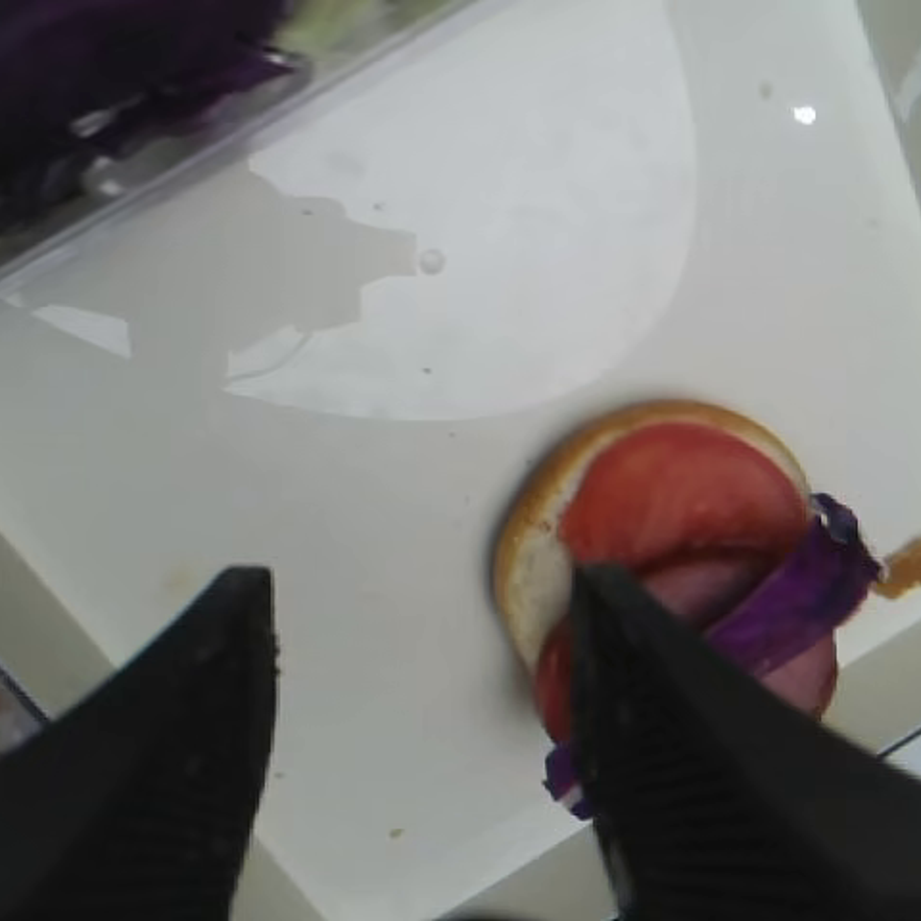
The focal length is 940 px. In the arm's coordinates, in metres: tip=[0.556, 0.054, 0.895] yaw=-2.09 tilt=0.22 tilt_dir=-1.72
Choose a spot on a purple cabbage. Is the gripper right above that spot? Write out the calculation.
Purple cabbage: pixel (820, 586)
Spot straight below the gripper: (324, 406)
Error right in the image ~ 0.109 m
Error up in the image ~ -0.039 m
Image right, in the arm's axes = (cos(yaw), sin(yaw)) = (cos(-2.09), sin(-2.09)) = (-0.496, -0.868)
Image up, in the arm's axes = (-sin(yaw), cos(yaw)) = (0.868, -0.496)
Move = error right * image right + error up * image up = 0.109 * (-0.496, -0.868) + (-0.039) * (0.868, -0.496) = (-0.088, -0.075) m
New position = tip + move = (0.556, 0.054) + (-0.088, -0.075) = (0.468, -0.021) m
Distance to move = sqrt((-0.088)**2 + (-0.075)**2) = 0.116 m
Lined up (within 0.02 m)? 0.116 >= 0.02, so no
